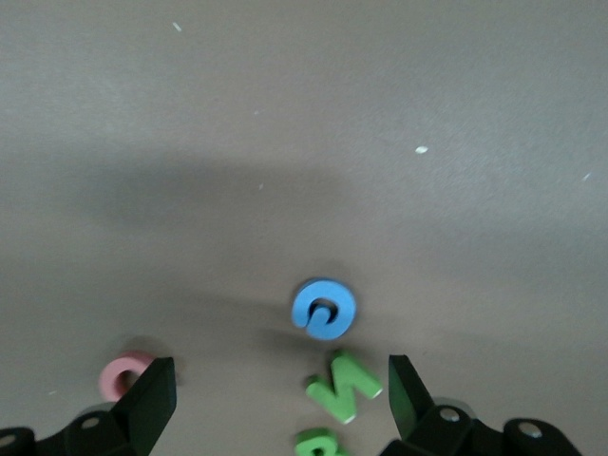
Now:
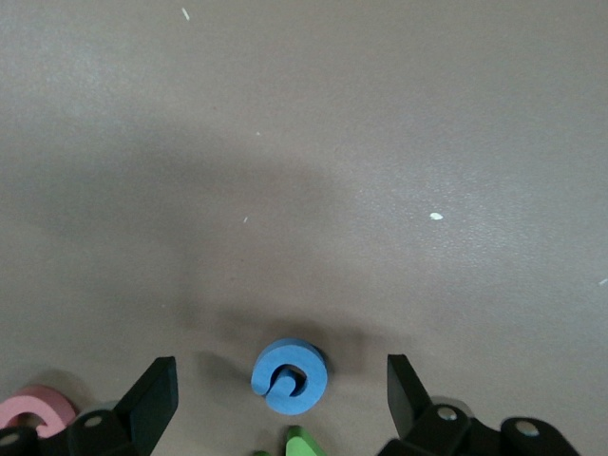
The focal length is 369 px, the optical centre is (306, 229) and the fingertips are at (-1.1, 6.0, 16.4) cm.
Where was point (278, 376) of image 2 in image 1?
[314, 310]
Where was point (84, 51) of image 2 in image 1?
[105, 78]
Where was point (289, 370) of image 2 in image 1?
[322, 303]
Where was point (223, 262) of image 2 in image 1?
[250, 225]
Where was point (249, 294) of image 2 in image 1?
[277, 248]
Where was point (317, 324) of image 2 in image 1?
[338, 261]
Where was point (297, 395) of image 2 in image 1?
[333, 322]
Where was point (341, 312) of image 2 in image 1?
[356, 248]
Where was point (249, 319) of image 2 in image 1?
[280, 268]
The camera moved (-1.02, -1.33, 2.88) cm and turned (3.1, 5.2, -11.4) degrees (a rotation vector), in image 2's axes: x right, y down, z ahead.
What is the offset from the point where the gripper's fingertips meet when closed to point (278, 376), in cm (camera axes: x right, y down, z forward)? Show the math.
In image 1: (314, 310)
Lens distortion: small
Corrected for the turn = (314, 310) rotated by (-3.1, -5.2, 11.4) degrees = (262, 328)
Disparity in y = 328 − 376 = -48 px
Pixels from centre = 328 − 229 = 99 px
Depth = (focal length × move down − pixels from centre × move ahead) ÷ disparity = (369 × (-1.33) − 99 × 2.88) ÷ (-48) = (-490.77 − 285.12) ÷ (-48) = -775.89 ÷ (-48) = 16.2 cm
Right of the camera = (x − centre x) × depth ÷ focal length = (278 − 306) × 16.2 ÷ 369 = -1.2 cm
Down from the camera = (y − centre y) × depth ÷ focal length = (376 − 229) × 16.2 ÷ 369 = 6.5 cm
Offset = (right, down, depth) − fingertips = (-1.2, 6.5, 16.2) − (-1.1, 6.0, 16.4) = (-0.1, 0.5, -0.2) cm
Between the fingers? yes
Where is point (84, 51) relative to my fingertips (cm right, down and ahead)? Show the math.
In image 1: (105, 78)
Lens distortion: small
Corrected for the turn = (105, 78) rotated by (-3.1, -5.2, 11.4) degrees = (99, 53)
Disparity in x = 99 − 84 = 15 px
Pixels from centre = 99 − 306 = -207 px
Depth = (focal length × move right − pixels from centre × move ahead) ÷ disparity = (369 × (-1.02) − (-207) × 2.88) ÷ 15 = (-376.38 − (-596.16)) ÷ 15 = 219.78 ÷ 15 = 14.7 cm
Right of the camera ≈ -9.0 cm
Down from the camera ≈ -7.2 cm
Offset = (right, down, depth) − fingertips = (-9.0, -7.2, 14.7) − (-1.1, 6.0, 16.4) = (-7.9, -13.2, -1.7) cm
Between the fingers? no
